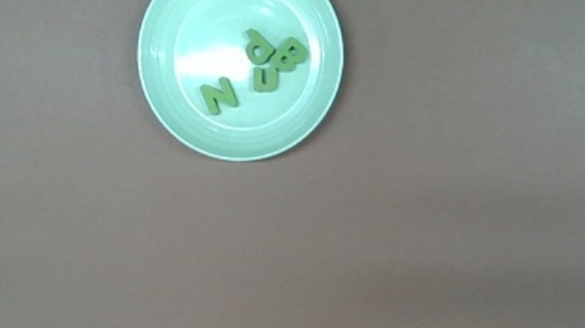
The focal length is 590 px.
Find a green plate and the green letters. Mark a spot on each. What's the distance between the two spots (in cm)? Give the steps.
Green plate: at (196, 32), depth: about 58.6 cm
Green letters: at (259, 72), depth: about 58.6 cm
Difference in the image plane: about 7.4 cm
Depth difference = 58.6 - 58.6 = 0.0 cm
Distance = sqrt(difference in the image plane^2 + depth difference^2) = sqrt(7.4^2 + 0.0^2) = 7.4 cm
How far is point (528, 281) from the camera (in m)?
0.609
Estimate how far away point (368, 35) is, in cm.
57.8
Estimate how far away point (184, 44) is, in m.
0.589
